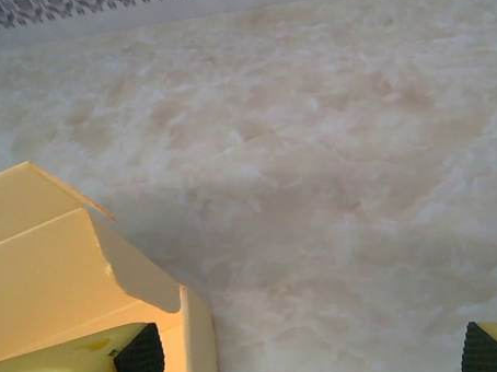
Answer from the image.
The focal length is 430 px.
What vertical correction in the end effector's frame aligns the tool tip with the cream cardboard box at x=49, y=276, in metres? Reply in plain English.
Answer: The up/down move of the end effector in its own frame that lines it up with the cream cardboard box at x=49, y=276 is 0.083 m down.
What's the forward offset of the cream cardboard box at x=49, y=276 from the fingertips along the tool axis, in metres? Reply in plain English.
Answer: In the pointing direction, the distance still to close between the jaws and the cream cardboard box at x=49, y=276 is 0.129 m.
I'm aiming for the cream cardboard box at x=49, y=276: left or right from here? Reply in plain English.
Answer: To grasp the cream cardboard box at x=49, y=276, the jaws have to slide left.
